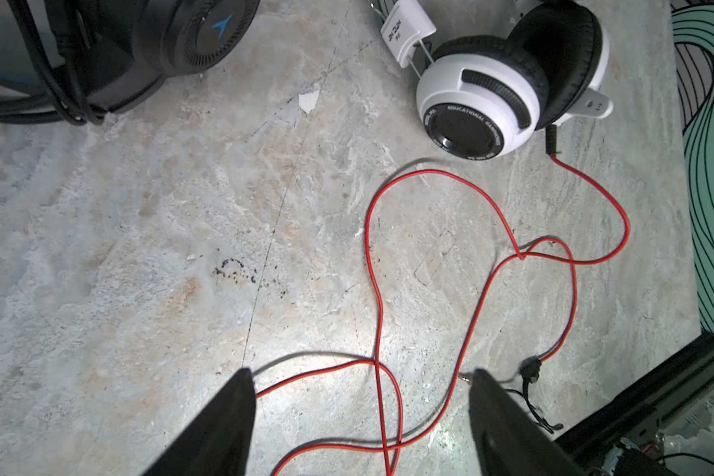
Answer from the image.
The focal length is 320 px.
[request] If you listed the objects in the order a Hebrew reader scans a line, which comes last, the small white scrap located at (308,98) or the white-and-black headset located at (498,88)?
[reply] the small white scrap
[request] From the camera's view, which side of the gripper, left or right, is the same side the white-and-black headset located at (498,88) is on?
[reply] right
